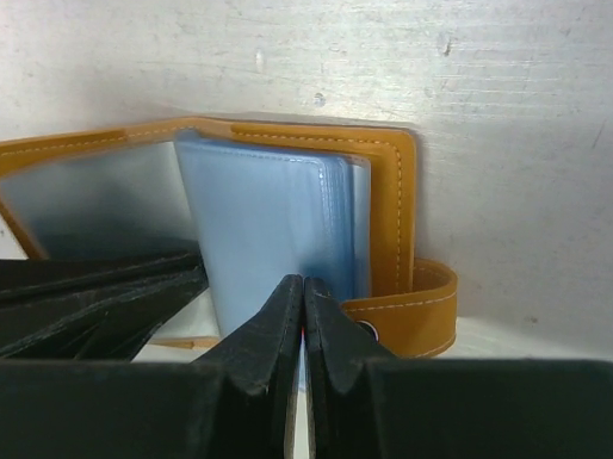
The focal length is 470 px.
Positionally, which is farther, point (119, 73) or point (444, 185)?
point (119, 73)

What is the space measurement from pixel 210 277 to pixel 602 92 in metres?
0.135

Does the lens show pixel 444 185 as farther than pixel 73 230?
No

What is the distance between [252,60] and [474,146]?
0.068 meters

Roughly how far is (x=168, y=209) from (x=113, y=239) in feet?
0.081

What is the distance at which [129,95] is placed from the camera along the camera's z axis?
16.9cm

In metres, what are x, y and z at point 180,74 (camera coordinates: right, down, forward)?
(-0.041, -0.051, 0.153)

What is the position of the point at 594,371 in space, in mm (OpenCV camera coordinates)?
(21, 10, 33)

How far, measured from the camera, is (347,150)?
0.133 m

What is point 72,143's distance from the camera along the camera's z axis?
16.3 centimetres

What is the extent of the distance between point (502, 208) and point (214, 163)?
8.6 centimetres

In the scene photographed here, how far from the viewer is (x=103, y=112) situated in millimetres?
180

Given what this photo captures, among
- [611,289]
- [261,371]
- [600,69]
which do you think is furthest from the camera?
[611,289]

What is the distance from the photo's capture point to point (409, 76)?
0.119 metres

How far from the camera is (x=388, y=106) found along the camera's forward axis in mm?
125

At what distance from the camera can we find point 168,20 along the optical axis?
14.5cm

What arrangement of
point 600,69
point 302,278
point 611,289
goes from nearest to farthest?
point 600,69, point 611,289, point 302,278

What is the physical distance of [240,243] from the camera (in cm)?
15.9

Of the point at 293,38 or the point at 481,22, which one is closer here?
the point at 481,22

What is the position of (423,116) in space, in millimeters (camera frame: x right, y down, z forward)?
(31, -30, 122)

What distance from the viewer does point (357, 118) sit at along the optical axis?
131 mm
